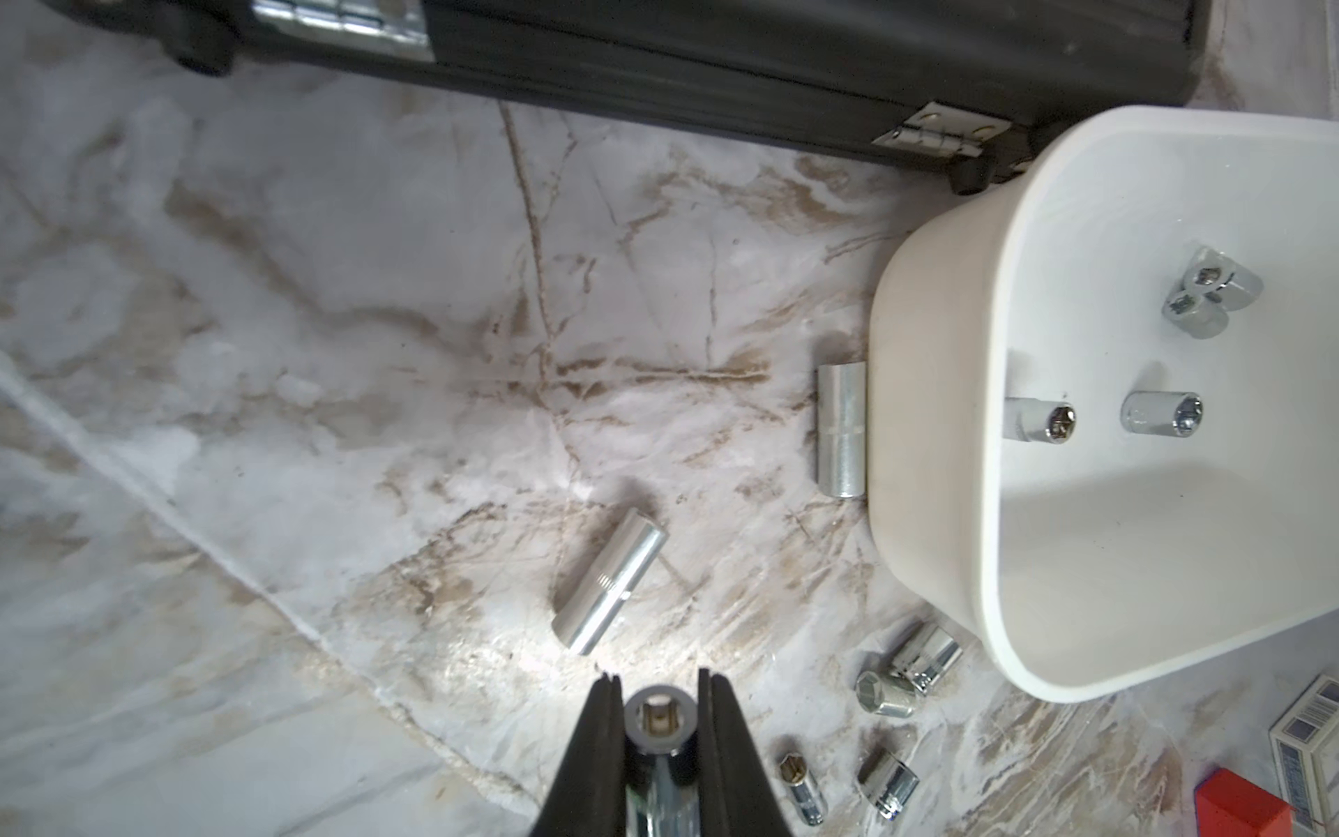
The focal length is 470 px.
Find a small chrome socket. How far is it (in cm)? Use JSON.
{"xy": [661, 718], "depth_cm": 7.7}
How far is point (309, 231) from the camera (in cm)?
13.2
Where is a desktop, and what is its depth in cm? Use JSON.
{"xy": [363, 377], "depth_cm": 14.1}
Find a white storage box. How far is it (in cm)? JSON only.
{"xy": [934, 448], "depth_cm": 14.5}
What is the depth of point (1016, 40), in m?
0.116
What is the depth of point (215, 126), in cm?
12.4
